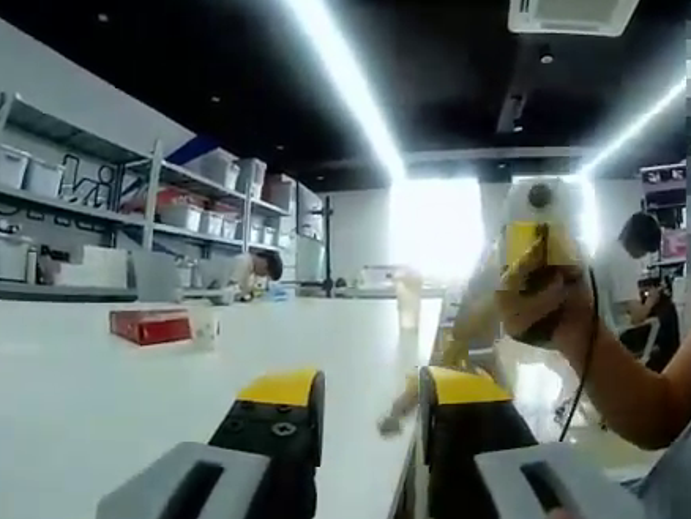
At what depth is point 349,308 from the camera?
1.52 metres

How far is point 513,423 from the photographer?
0.247 feet

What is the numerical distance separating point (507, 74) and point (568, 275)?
316.8 centimetres

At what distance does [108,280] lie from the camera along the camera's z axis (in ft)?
6.72

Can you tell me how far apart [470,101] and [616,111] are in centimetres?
187.2

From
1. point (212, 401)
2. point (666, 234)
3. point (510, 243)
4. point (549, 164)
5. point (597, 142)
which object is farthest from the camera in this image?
point (549, 164)

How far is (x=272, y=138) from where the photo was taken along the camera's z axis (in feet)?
13.77

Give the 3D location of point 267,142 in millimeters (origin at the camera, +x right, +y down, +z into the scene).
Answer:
(-1104, -1565, 4318)

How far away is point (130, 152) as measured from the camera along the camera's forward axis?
2.28 m

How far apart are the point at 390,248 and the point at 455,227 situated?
3.520 feet

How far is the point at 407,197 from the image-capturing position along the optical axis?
5.31 meters

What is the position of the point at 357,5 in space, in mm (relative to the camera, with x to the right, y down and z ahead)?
(30, -1798, 1891)

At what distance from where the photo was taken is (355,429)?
0.33 meters

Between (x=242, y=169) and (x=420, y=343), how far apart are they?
12.230ft

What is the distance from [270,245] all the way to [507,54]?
3739 millimetres

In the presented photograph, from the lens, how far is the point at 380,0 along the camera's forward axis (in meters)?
1.82

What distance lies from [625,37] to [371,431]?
320.0cm

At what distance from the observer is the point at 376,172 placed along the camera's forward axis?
5.35 metres

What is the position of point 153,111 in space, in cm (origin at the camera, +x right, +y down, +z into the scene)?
(-216.3, -152.0, 297.2)

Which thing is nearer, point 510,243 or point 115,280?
point 510,243

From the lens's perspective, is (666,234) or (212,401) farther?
(666,234)

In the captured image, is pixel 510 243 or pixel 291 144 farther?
pixel 291 144

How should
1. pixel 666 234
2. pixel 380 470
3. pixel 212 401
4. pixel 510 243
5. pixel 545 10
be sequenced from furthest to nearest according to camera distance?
pixel 666 234
pixel 545 10
pixel 212 401
pixel 380 470
pixel 510 243
